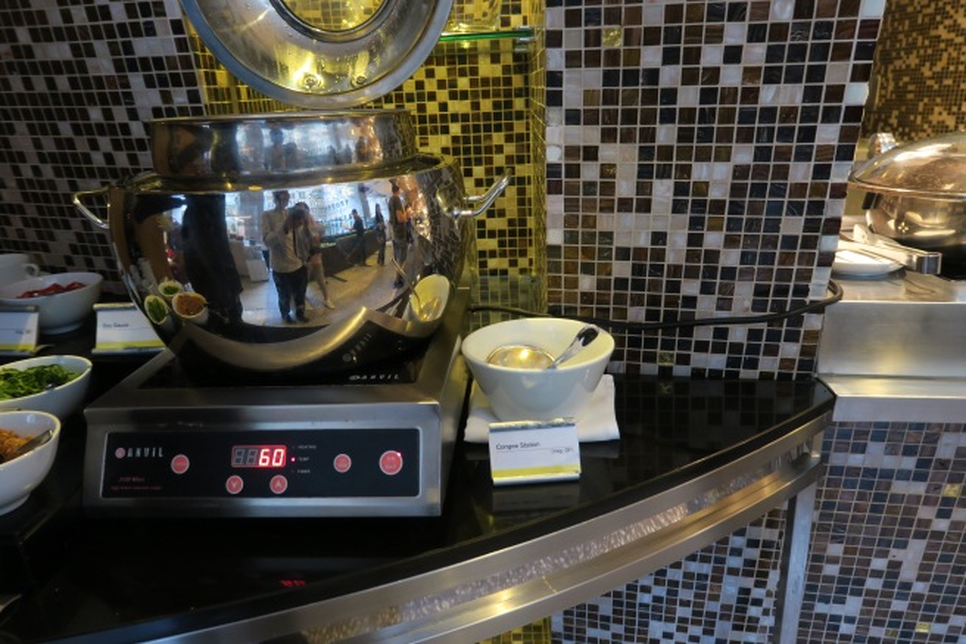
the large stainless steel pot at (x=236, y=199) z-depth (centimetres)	71.7
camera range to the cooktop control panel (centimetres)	74.5
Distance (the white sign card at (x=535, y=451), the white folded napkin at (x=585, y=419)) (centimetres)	11.3
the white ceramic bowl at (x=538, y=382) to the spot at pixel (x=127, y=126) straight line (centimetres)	74.7
